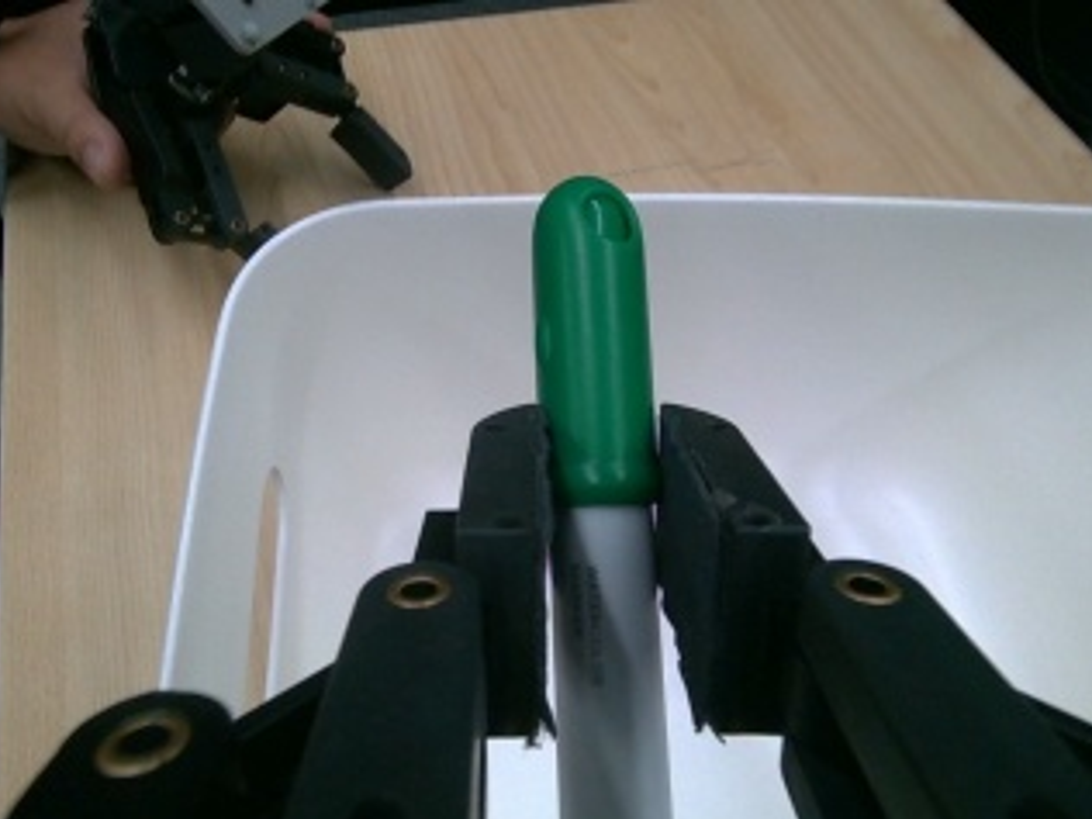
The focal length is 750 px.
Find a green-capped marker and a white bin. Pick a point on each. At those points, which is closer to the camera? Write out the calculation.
Green-capped marker: pixel (596, 326), depth ≈ 10.2 cm
White bin: pixel (927, 326), depth ≈ 23.9 cm
Compare the depths: 10.2 < 23.9
Answer: green-capped marker
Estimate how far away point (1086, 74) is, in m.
1.323
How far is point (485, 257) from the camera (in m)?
0.194
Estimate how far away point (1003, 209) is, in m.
0.195
